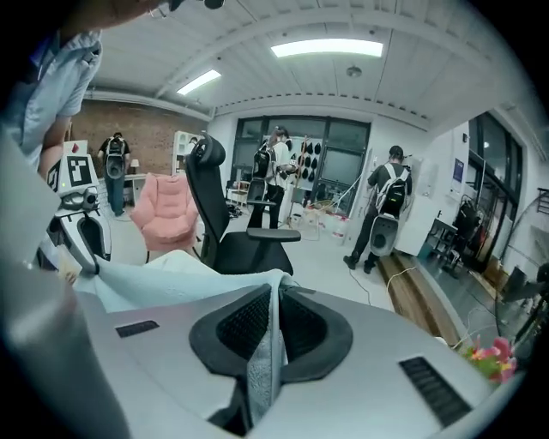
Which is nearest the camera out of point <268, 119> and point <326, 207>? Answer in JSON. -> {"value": "point <326, 207>"}
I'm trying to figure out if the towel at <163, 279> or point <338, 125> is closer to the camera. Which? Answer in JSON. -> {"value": "towel at <163, 279>"}
